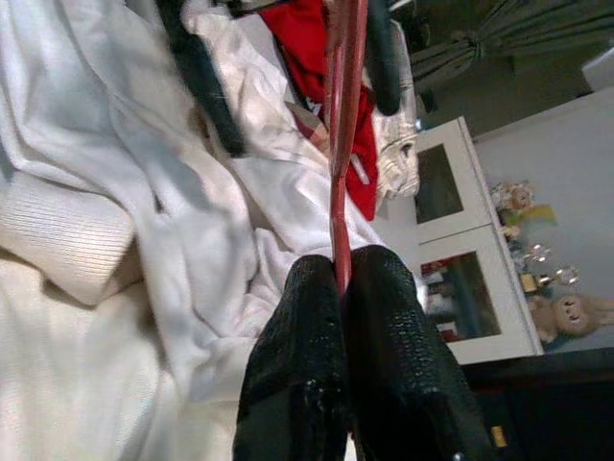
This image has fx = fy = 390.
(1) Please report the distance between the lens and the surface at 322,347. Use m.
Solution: 0.062 m
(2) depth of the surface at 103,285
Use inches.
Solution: 5.8 in
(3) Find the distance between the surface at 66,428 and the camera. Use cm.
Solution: 11.2 cm
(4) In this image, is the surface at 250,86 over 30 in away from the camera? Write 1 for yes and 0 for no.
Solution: 0
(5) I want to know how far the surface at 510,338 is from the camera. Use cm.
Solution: 108.8 cm
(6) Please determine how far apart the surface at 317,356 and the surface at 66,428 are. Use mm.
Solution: 97 mm
